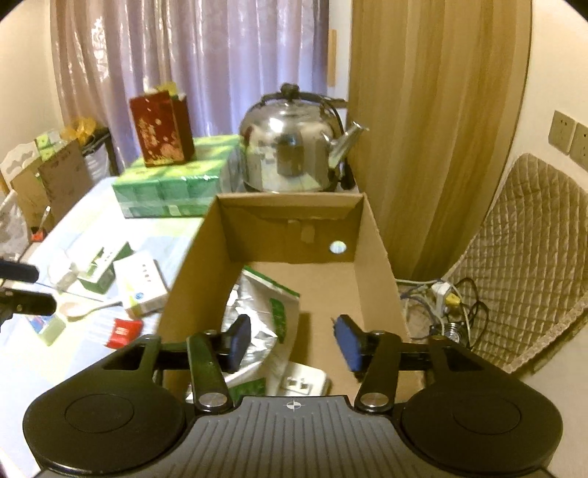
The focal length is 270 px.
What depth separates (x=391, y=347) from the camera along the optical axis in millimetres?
84

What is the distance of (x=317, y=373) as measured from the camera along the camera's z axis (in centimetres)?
28.1

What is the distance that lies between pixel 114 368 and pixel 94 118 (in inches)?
79.18

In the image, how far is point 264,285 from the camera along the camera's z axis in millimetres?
312

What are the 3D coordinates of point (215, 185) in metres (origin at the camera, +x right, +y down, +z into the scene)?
(-0.147, -0.132, 0.500)

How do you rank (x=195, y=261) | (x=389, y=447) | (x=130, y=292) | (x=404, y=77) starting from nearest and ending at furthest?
(x=389, y=447), (x=195, y=261), (x=130, y=292), (x=404, y=77)

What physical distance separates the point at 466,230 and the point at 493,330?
0.364m

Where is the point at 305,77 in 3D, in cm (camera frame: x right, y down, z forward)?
(6.7, -90.7, 120.1)

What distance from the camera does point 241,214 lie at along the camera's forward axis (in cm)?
39.1

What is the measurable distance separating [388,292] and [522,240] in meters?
0.514

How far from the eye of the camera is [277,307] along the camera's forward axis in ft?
0.965

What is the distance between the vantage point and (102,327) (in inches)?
13.76

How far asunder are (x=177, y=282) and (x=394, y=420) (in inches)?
9.78

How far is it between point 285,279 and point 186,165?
1.078ft

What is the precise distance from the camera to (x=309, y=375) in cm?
27.7

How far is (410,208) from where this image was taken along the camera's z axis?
74.4 centimetres

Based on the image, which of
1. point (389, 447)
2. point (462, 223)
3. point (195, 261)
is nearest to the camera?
point (389, 447)

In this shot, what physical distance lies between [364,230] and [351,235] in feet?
0.143

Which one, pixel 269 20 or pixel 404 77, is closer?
pixel 404 77

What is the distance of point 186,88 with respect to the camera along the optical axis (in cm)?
124.5

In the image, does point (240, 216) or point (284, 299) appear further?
point (240, 216)

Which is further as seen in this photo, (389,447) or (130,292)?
(130,292)

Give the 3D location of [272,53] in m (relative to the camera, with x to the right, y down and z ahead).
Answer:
(-0.106, -1.025, 1.127)
